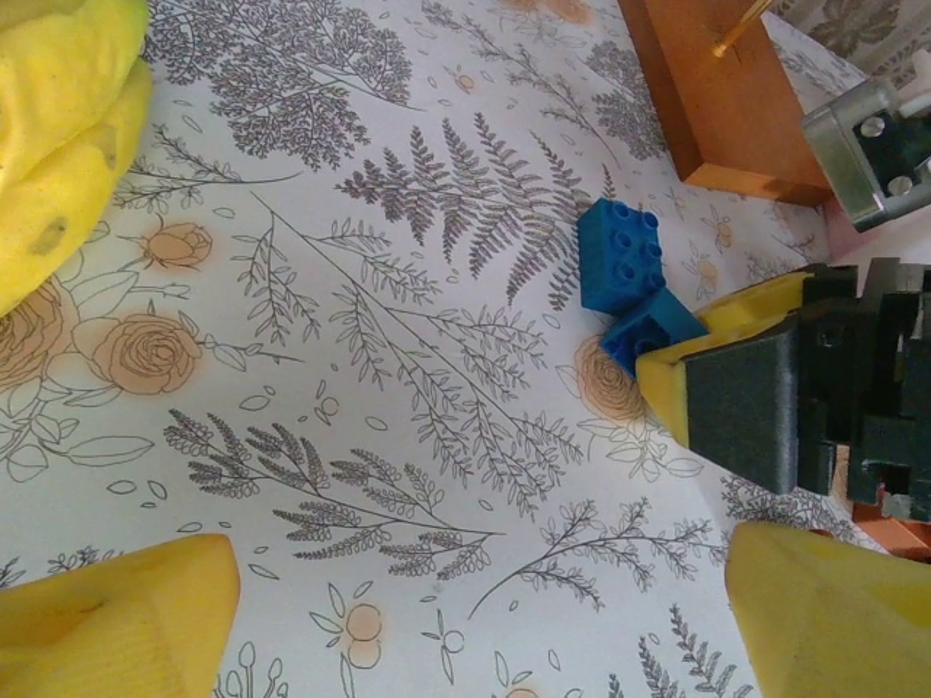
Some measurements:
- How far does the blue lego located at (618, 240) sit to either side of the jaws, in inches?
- Right: 2.4 inches
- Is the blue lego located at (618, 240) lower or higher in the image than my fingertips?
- Higher
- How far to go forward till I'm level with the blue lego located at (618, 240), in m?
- 0.171 metres
